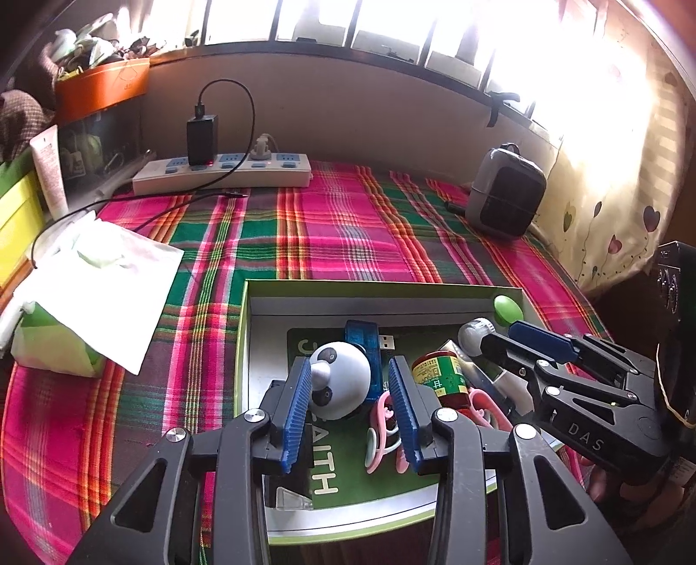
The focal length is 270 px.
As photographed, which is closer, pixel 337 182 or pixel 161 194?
pixel 161 194

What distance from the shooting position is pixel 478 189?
334 mm

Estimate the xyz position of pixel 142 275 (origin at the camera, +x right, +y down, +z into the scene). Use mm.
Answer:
(-163, -16, 168)

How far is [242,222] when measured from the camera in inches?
10.28

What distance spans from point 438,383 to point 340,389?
0.188 ft

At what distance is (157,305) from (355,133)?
1.458ft

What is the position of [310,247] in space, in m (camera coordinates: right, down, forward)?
(-0.034, -0.045, 0.247)

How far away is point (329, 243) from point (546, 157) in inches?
24.20

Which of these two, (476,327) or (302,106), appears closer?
(476,327)

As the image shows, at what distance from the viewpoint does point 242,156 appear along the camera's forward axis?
0.329 metres

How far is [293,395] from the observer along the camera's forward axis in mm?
89

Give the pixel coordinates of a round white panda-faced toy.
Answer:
[339, 380]

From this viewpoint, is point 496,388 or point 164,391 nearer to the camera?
point 164,391

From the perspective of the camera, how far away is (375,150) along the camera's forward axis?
0.462 m

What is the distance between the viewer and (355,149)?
0.459m

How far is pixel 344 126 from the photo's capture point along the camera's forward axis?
42.7 centimetres

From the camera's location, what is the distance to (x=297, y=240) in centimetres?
24.9

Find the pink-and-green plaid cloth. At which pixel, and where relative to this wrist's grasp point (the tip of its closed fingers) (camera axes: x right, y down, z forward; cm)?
(305, 226), offset (-4.4, -10.7, 14.2)

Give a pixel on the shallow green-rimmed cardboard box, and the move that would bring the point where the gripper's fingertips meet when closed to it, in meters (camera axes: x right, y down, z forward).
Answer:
(374, 289), offset (0.019, -0.039, 0.056)

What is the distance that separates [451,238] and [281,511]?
1.104 feet
